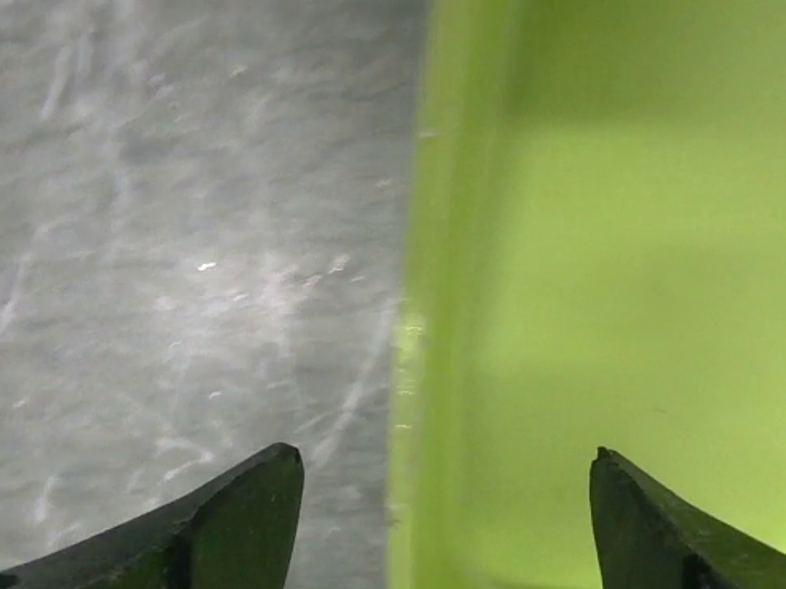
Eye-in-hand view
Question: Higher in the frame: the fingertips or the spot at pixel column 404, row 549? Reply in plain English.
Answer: In the frame, the fingertips appear higher than the spot at pixel column 404, row 549.

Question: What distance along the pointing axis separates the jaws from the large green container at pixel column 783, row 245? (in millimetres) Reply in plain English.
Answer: 134 mm forward.

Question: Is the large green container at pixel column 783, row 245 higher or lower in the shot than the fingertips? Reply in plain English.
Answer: In the shot, the large green container at pixel column 783, row 245 appears higher than the fingertips.

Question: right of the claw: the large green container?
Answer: Yes

